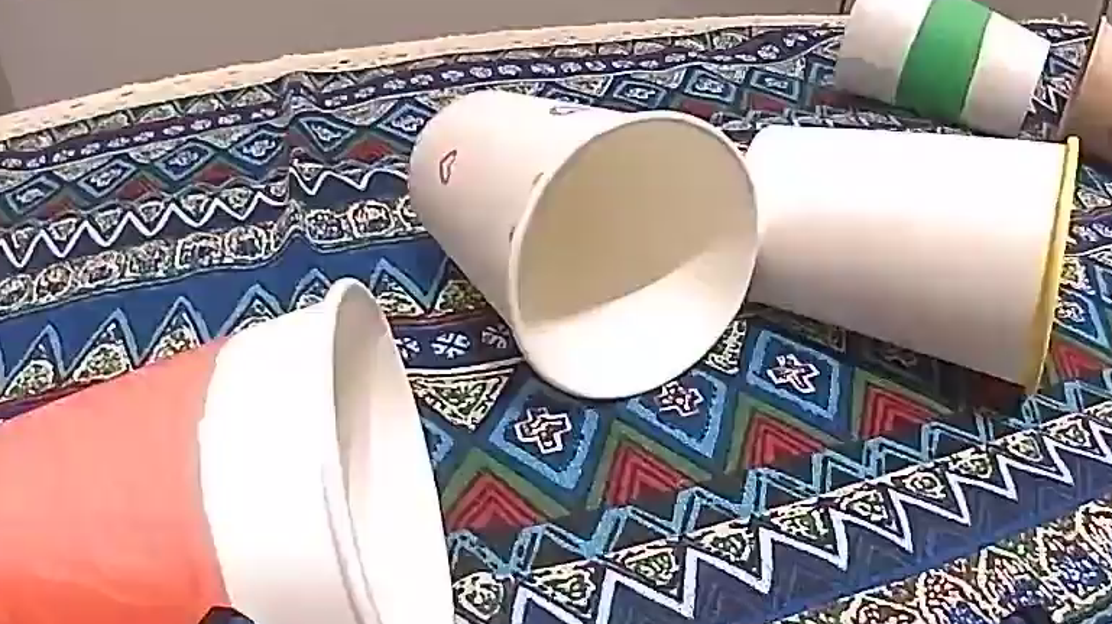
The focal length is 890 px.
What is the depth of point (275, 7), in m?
0.987
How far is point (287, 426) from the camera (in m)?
0.120
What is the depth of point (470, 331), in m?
0.255
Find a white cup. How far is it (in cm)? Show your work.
Pixel: (605, 228)
Edges: (559, 388), (596, 108)
Apparent span = sqrt((596 - 559)^2 + (388 - 108)^2) = 282 px
True span: about 7.1 cm
Depth = focal length * true span / apparent span = 890 * 7.1 / 282 = 22.4 cm
